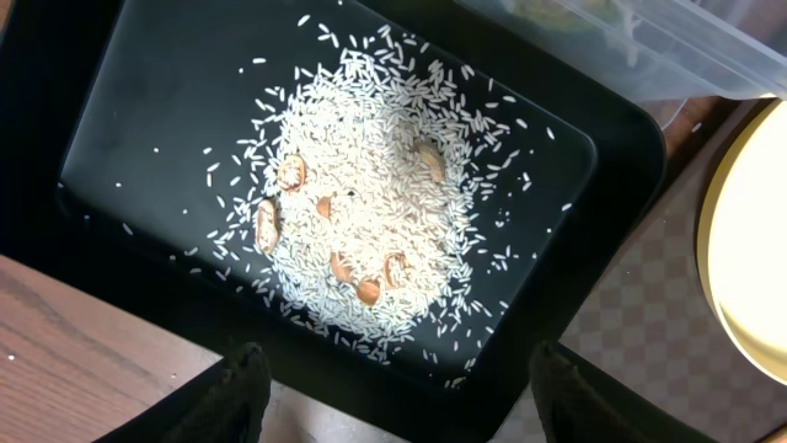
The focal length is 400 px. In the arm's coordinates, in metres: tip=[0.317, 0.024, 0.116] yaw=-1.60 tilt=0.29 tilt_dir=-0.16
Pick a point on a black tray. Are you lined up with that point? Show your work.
Black tray: at (111, 135)
Where the gripper would land: (386, 247)
Error right in the picture ≈ -0.143 m
Error up in the picture ≈ 0.058 m
Picture right, in the arm's axes = (cos(yaw), sin(yaw)) = (cos(-1.60), sin(-1.60)) = (-0.029, -1.000)
Picture up, in the arm's axes = (-sin(yaw), cos(yaw)) = (1.000, -0.029)
Move = error right · picture right + error up · picture up = -0.143 · (-0.029, -1.000) + 0.058 · (1.000, -0.029) = (0.062, 0.141) m
New position = tip + move = (0.317, 0.024) + (0.062, 0.141) = (0.379, 0.165) m
Distance to move = √(0.062² + 0.141²) = 0.154 m
Lined up (within 0.02 m)? 0.154 ≥ 0.02, so no
